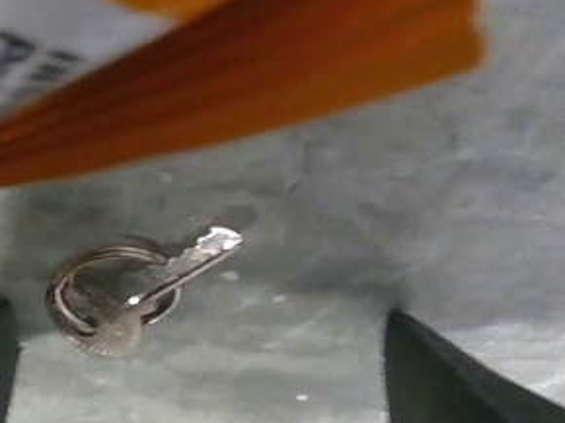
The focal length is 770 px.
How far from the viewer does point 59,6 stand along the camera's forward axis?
3.5cm

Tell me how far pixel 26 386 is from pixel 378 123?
102mm

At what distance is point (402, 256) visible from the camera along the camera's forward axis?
137 mm

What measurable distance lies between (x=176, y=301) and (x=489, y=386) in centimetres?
6.3

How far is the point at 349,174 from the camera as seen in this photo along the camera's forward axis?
4.84 inches

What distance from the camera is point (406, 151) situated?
12.0 cm

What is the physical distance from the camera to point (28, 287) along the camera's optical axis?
141 millimetres

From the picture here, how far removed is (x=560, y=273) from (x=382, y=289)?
0.105ft

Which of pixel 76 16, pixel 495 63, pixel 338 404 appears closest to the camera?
pixel 76 16

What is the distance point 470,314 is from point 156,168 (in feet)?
0.226

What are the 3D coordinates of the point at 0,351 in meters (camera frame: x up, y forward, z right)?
(-0.025, 0.132, -0.050)

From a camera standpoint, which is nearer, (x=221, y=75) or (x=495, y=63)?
(x=221, y=75)

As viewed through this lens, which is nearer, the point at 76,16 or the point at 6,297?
the point at 76,16

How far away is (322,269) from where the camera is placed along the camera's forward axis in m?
0.139

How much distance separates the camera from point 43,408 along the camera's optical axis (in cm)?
17.2

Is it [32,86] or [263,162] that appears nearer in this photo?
[32,86]

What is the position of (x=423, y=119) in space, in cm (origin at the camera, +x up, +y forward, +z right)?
(1.4, 11.6, 2.1)

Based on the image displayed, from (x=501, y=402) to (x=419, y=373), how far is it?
0.024m

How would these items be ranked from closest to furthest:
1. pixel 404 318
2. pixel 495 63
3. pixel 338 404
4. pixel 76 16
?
pixel 76 16
pixel 495 63
pixel 404 318
pixel 338 404

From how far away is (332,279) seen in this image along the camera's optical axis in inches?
5.56

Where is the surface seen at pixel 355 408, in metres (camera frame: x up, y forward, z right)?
(-0.045, 0.174, 0.016)

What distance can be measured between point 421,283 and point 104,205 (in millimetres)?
60

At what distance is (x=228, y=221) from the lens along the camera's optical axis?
5.10 inches
